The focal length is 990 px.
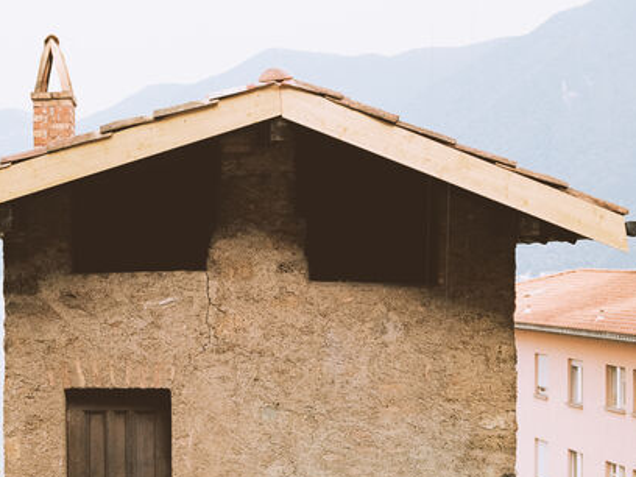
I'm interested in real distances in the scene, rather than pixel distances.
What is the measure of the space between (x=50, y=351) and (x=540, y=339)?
25.4 metres

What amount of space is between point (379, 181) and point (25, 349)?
2664 mm

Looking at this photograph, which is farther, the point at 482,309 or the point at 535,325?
the point at 535,325

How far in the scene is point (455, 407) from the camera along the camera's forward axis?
21.3 ft

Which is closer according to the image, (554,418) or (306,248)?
(306,248)

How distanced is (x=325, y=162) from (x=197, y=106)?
3.58ft

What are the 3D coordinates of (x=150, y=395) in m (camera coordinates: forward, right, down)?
(6.51, -1.12, 1.04)

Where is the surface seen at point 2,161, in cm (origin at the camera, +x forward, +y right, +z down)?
(595, -192, -47)

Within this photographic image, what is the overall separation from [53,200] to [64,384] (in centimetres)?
120

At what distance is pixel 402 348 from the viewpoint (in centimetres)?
650

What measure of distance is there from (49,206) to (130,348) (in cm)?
107

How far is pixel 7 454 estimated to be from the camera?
6.24m

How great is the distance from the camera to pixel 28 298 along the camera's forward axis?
20.9 feet

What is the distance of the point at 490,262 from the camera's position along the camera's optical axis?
21.7 ft

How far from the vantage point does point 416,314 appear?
6533mm

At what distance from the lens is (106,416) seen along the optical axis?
6453 millimetres

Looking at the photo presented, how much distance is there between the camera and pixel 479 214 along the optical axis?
663cm

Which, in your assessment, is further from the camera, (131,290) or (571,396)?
(571,396)

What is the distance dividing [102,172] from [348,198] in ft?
5.52

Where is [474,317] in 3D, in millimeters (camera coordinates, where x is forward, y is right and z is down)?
(6560, 1026, 518)

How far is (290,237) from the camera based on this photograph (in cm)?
650
